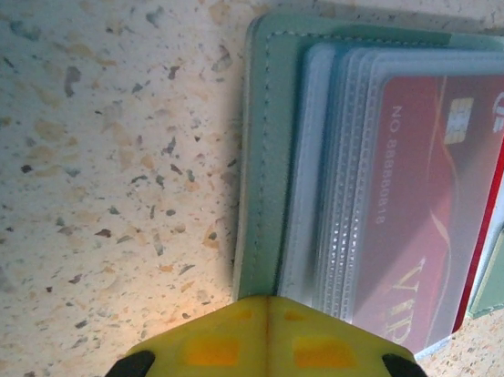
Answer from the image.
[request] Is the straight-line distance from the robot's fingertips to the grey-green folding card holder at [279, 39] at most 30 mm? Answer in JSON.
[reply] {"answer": false}
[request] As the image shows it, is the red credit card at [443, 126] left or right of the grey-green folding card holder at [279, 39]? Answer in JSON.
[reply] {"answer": "right"}
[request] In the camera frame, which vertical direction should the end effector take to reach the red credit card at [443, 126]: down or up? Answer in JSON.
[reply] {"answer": "up"}
